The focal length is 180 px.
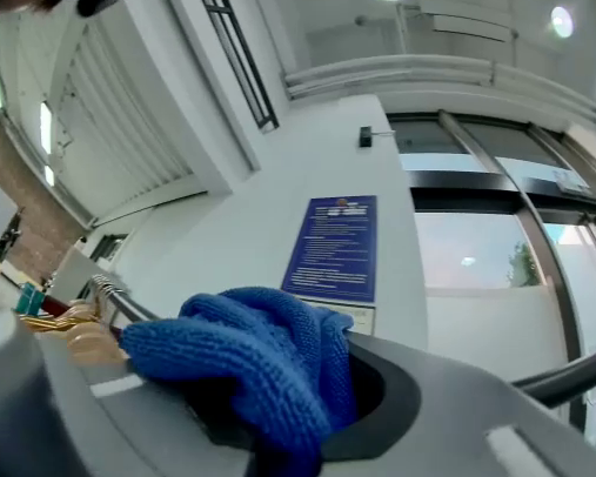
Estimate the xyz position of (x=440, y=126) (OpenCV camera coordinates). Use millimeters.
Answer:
(1934, -1582, 1789)

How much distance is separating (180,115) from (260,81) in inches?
52.26

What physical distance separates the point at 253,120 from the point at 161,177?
122.4cm

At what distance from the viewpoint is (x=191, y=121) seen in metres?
0.804

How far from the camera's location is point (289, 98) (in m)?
2.501

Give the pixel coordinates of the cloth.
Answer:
(252, 356)

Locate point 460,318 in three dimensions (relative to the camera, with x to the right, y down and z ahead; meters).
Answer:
(0.709, 0.356, 0.561)

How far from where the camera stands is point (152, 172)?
5.072ft

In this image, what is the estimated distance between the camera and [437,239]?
853 millimetres

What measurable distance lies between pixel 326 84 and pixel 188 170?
7.624ft

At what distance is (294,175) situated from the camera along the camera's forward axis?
100.5cm

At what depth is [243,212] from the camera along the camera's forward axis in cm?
94.5

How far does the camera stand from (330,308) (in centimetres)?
47.2

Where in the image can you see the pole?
(594,374)

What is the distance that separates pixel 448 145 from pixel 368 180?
1797 mm

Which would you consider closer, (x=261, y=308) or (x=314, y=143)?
(x=261, y=308)

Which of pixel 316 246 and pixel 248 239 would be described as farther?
pixel 248 239

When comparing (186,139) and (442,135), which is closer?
(186,139)

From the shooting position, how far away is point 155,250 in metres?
1.086
